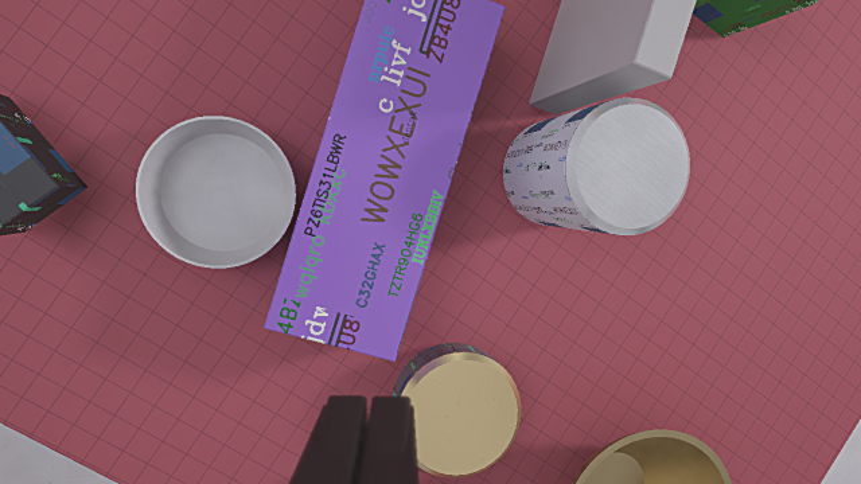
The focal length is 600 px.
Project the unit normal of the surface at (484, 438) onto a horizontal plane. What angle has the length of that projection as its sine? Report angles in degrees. 0°
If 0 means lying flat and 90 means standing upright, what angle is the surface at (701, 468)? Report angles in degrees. 60°
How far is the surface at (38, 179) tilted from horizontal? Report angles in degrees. 1°
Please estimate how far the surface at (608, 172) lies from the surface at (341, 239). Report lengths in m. 0.151 m
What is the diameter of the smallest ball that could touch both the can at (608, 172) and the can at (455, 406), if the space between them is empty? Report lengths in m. 0.096 m
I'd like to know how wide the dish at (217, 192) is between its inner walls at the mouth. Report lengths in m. 0.087 m
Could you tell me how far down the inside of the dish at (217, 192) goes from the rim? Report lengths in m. 0.023 m
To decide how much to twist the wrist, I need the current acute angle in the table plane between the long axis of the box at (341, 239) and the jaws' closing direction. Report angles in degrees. 73°
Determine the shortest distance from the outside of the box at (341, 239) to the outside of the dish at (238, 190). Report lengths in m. 0.003 m
